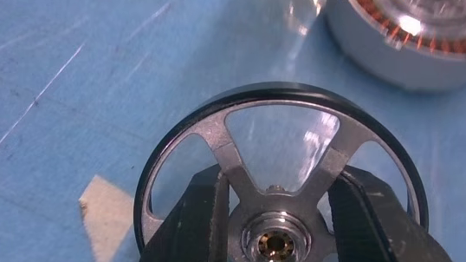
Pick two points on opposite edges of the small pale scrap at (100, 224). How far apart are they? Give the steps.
Physical span ≈ 1.9 cm
Endpoints: (81, 214), (123, 238)
Apparent span = sqrt((123 - 81)^2 + (238 - 214)^2) = 48 px
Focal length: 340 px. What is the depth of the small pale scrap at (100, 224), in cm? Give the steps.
Depth = focal length * physical span / apparent span = 340 * 1.9 / 48 = 13.5 cm
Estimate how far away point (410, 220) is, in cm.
6.7
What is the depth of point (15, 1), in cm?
17.2
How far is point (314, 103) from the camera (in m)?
0.082
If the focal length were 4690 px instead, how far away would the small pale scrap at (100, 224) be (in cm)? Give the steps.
Depth = focal length * physical span / apparent span = 4690 * 1.9 / 48 = 185.6 cm
